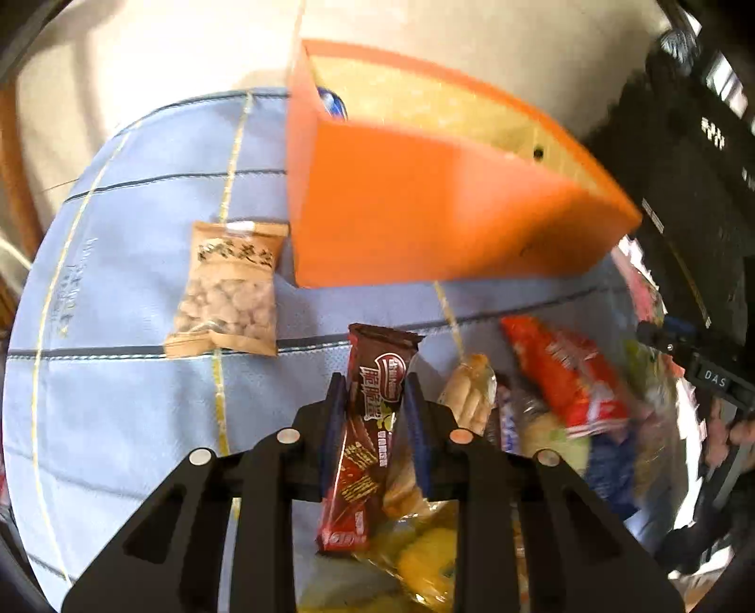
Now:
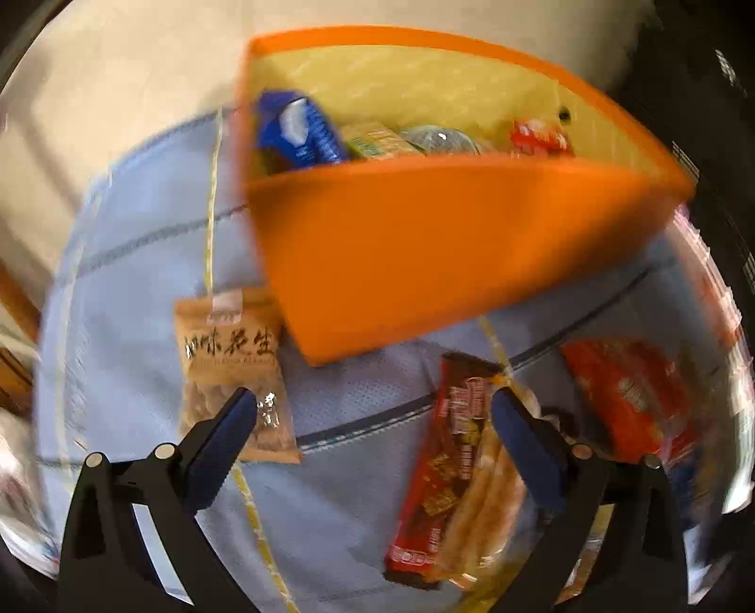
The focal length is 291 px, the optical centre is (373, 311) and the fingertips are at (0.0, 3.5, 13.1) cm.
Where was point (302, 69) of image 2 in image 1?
[332, 73]
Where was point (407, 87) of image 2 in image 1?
[409, 107]
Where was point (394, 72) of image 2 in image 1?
[402, 93]
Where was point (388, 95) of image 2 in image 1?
[392, 111]
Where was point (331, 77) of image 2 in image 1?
[353, 85]
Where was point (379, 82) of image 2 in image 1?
[389, 98]
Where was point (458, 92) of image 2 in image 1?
[450, 119]
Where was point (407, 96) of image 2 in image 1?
[408, 115]
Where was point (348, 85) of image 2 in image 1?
[365, 95]
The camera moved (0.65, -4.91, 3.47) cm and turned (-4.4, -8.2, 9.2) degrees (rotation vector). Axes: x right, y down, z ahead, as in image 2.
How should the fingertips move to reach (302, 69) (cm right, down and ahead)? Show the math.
Same point in image 1: (332, 73)
Lens distortion: too large to triangulate
Estimated depth ≈ 15.1 cm
Right of the camera ≈ -5.2 cm
Down from the camera ≈ -17.7 cm
From the fingertips = (right, down, depth) - fingertips = (-5.2, -17.7, 15.1) - (0.0, 3.5, 13.1) = (-5.2, -21.2, 2.0) cm
Is that point where the fingertips would close? no
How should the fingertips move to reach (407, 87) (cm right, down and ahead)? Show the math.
Same point in image 1: (409, 107)
Lens distortion: too large to triangulate
Estimated depth ≈ 18.8 cm
Right of the camera ≈ 2.8 cm
Down from the camera ≈ -18.8 cm
From the fingertips = (right, down, depth) - fingertips = (2.8, -18.8, 18.8) - (0.0, 3.5, 13.1) = (2.8, -22.3, 5.7) cm
Is that point where the fingertips would close? no
